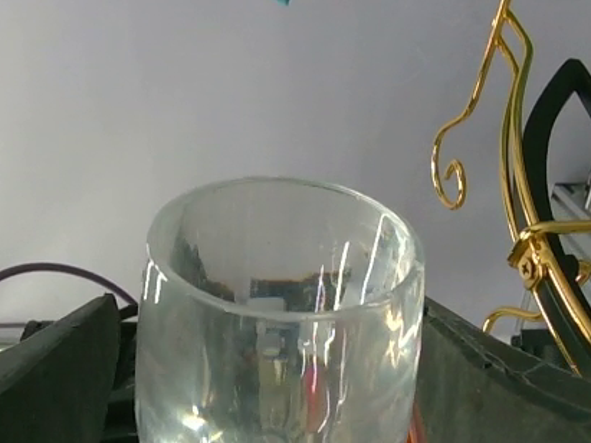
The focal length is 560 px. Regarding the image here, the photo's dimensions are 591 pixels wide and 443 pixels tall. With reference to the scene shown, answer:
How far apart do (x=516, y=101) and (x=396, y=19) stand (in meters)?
0.47

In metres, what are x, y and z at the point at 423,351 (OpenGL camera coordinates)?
(0.029, -0.029, -0.127)

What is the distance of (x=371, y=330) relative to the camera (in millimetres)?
110

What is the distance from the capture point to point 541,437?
0.244 feet

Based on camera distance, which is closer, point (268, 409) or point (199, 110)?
point (268, 409)

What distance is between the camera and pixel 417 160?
750mm

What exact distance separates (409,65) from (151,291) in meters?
0.63

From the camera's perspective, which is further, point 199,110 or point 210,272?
point 199,110

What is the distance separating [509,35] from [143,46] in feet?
1.41

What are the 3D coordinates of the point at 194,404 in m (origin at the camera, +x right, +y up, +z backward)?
(-0.021, -0.038, -0.114)

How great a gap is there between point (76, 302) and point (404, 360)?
32.64 inches

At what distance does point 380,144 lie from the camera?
73.8 centimetres

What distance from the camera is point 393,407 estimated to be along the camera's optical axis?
12.2 cm

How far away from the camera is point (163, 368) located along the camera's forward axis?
116 mm

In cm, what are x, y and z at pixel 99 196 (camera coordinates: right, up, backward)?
(-27.1, 3.5, -76.6)

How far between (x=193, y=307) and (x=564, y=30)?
0.69 m

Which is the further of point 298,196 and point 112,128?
point 112,128

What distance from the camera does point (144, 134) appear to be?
0.72m

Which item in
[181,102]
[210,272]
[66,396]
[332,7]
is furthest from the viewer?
[181,102]

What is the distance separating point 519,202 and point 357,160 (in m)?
0.54

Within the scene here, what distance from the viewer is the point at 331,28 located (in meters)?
0.67

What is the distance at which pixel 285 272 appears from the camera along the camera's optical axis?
15.6 centimetres

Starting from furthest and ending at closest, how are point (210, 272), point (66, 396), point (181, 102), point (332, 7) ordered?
point (181, 102) > point (332, 7) > point (210, 272) > point (66, 396)
